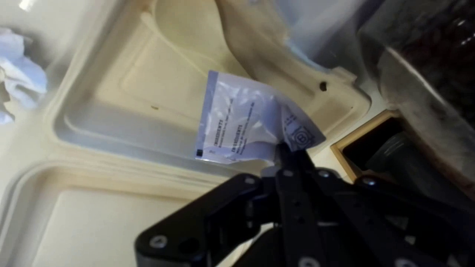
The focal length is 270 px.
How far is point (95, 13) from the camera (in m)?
0.151
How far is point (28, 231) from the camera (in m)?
0.197
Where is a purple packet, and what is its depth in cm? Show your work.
Location: (241, 115)
Endpoints: (257, 159), (270, 86)
Size in the image = sqrt((270 - 257)**2 + (159 - 86)**2) = 74 px
Real size ~ 4.5 cm
Distance = focal length * real size / size in the image = 270 * 4.5 / 74 = 16.4 cm
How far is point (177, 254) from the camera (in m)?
0.084
